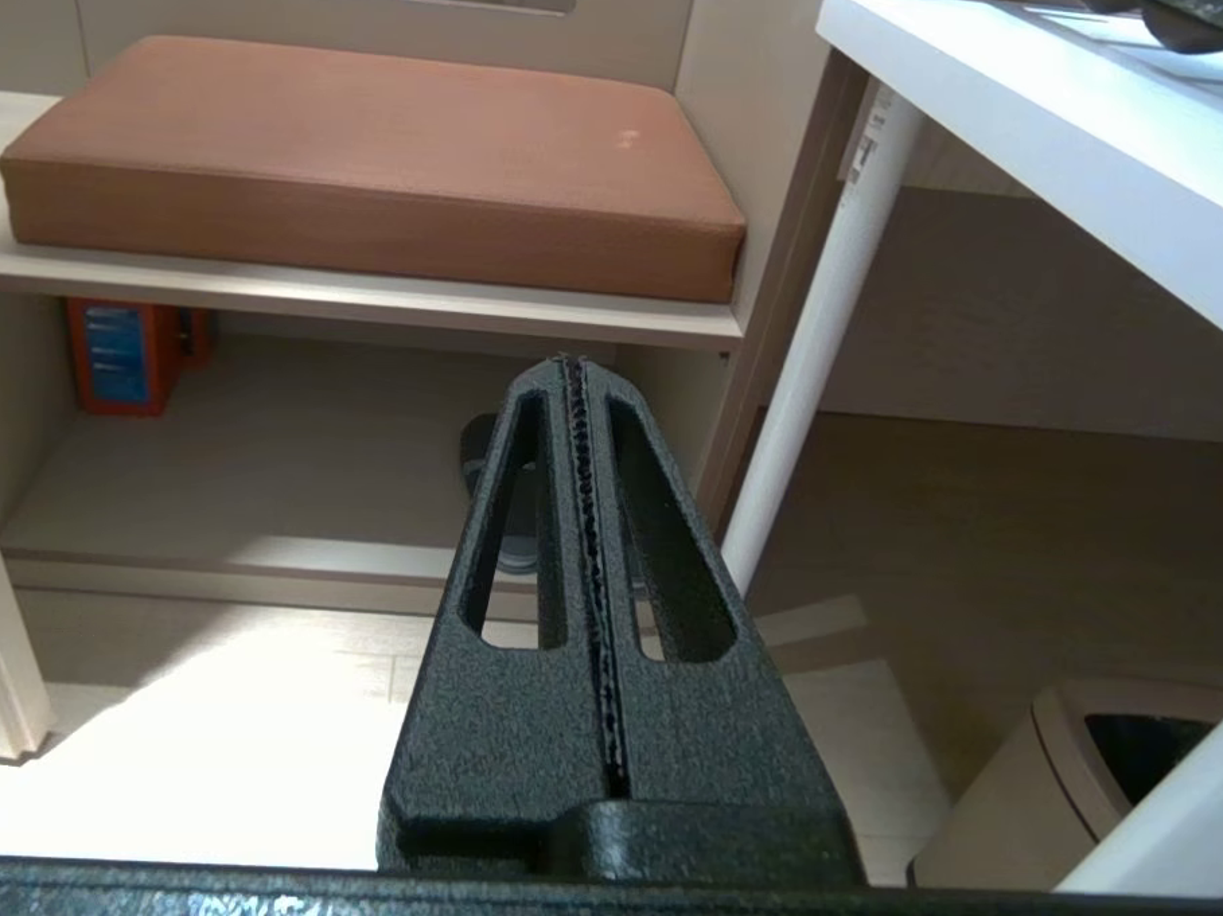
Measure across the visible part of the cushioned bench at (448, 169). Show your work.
Physical size ~ 66.2 cm
Edge pixels: (23, 132), (729, 195)
Size in pixels = sqrt((729 - 23)**2 + (195 - 132)**2) = 709 px
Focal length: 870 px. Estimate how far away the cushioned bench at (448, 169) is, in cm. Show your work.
Depth = focal length * physical size / size in pixels = 870 * 66.2 / 709 = 81.2 cm
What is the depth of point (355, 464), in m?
1.156
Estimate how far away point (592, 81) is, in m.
1.106
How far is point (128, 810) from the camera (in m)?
0.836
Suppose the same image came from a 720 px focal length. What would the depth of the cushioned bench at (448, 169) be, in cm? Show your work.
Depth = focal length * physical size / size in pixels = 720 * 66.2 / 709 = 67.2 cm
